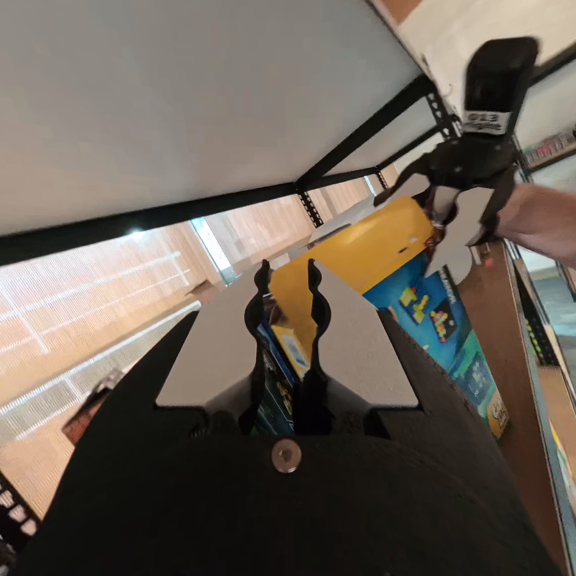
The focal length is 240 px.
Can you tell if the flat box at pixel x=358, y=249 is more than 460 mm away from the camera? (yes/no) No.
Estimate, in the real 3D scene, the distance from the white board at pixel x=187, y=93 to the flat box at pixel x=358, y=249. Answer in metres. 0.380 m.
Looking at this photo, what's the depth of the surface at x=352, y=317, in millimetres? 91 mm.
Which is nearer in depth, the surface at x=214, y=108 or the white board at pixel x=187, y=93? The white board at pixel x=187, y=93.
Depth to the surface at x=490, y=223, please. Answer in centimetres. 23.3 cm.
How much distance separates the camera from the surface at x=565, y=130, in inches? 79.3 in.
